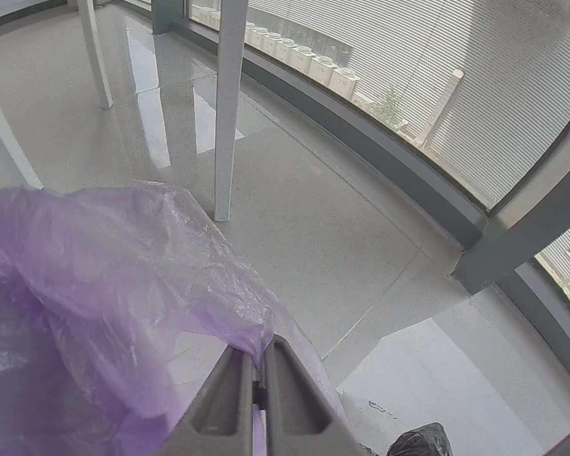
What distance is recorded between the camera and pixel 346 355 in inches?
13.59

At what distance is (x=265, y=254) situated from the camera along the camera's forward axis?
39.5 centimetres

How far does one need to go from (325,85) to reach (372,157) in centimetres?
26.0

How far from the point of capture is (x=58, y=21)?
0.96 m

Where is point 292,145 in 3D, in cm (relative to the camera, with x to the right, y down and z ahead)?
(2.0, -18.8, 57.0)

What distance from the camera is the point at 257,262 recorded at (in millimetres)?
389

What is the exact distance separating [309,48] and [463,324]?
75.4 centimetres

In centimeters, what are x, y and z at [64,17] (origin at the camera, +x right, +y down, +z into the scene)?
(-150.0, -144.7, 101.4)

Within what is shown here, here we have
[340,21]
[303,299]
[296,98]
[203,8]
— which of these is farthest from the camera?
[203,8]

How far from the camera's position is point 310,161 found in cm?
55.0

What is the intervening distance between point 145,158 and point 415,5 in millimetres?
642

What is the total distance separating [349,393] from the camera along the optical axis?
12.50 inches

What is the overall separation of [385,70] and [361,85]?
3.09 inches

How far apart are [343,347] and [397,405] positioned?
117 mm

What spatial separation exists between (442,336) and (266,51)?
34.83 inches

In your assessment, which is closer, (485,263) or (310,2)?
(485,263)

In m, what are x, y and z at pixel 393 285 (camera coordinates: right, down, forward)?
(0.184, 0.098, 0.419)

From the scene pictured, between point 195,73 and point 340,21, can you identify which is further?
point 195,73

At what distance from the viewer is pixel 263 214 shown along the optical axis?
44.1 centimetres

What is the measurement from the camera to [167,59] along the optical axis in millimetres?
735

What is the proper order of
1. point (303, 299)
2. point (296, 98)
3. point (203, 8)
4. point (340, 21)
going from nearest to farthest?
point (303, 299) < point (340, 21) < point (296, 98) < point (203, 8)

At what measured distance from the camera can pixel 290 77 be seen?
0.66 metres

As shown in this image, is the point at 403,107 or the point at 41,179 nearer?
the point at 41,179
